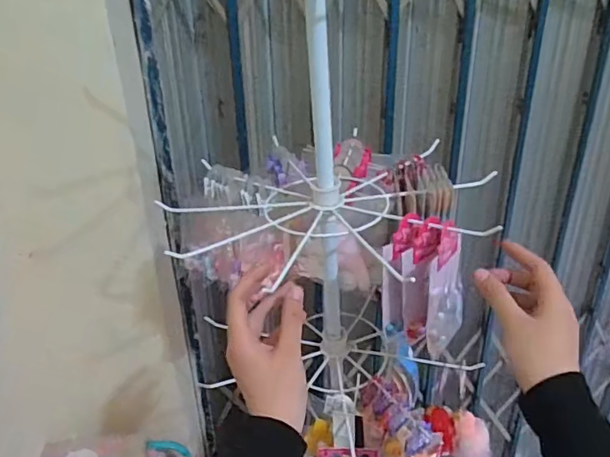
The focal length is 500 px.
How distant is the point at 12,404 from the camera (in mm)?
845

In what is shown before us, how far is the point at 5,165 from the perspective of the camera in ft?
2.46

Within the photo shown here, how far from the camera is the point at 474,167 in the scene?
113.9 cm

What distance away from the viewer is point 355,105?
1048mm

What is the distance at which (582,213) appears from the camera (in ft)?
4.03

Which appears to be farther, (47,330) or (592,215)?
(592,215)

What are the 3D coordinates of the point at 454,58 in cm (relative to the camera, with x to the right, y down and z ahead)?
(29.4, -33.3, 98.6)

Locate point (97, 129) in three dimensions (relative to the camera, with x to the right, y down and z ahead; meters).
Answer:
(-0.352, -0.167, 0.850)

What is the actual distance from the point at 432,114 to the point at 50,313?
829mm

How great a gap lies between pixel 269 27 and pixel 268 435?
2.623 feet

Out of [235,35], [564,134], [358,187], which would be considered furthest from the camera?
[564,134]

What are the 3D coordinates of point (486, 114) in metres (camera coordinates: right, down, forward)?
(0.394, -0.247, 1.091)

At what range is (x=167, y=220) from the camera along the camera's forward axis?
98.4cm

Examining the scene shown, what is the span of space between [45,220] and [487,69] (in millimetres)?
907

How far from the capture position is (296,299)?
0.43m

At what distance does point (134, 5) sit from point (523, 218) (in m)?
0.97

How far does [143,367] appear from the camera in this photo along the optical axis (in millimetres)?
981

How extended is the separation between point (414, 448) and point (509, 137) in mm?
739

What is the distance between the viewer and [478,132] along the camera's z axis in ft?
3.65

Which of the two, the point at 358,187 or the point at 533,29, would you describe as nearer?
the point at 358,187

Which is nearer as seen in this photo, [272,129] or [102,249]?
[102,249]

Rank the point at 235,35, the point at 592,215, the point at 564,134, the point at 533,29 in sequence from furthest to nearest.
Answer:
the point at 592,215 > the point at 564,134 > the point at 533,29 > the point at 235,35

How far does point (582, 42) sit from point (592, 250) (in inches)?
20.55
